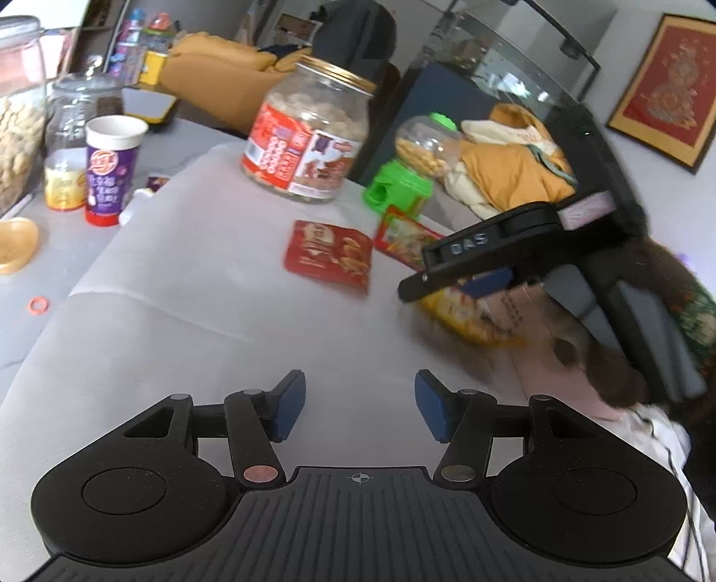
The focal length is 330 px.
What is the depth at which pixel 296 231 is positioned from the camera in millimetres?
256

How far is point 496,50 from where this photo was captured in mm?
1266

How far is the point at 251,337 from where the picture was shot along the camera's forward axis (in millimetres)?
178

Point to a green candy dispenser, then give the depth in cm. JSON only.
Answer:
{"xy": [402, 178], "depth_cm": 39.6}

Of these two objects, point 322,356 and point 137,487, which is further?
point 322,356

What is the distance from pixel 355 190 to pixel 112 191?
0.316 meters

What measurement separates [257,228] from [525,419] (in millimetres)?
239

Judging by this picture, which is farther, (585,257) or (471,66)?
(471,66)

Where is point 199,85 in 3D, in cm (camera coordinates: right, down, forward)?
(-70.3, -92.7, 114.2)

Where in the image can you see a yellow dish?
(14, 244)

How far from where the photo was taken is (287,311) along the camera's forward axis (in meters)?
0.207

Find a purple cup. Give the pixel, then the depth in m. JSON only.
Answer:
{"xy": [112, 165], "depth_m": 0.282}

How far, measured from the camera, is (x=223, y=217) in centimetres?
24.7

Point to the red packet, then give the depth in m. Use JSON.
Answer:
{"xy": [329, 257], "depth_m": 0.252}

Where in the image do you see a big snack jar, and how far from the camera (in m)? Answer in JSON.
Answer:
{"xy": [309, 143], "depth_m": 0.291}

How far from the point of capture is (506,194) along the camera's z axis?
3.201 ft

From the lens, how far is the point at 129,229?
188 mm

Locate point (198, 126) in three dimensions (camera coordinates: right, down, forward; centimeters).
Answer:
(-40.2, -42.2, 69.1)

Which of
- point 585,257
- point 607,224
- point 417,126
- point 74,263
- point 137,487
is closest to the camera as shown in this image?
point 137,487

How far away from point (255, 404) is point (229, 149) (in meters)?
0.363

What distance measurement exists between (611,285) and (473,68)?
172.1 cm

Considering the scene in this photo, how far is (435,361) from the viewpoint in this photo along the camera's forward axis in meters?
0.240
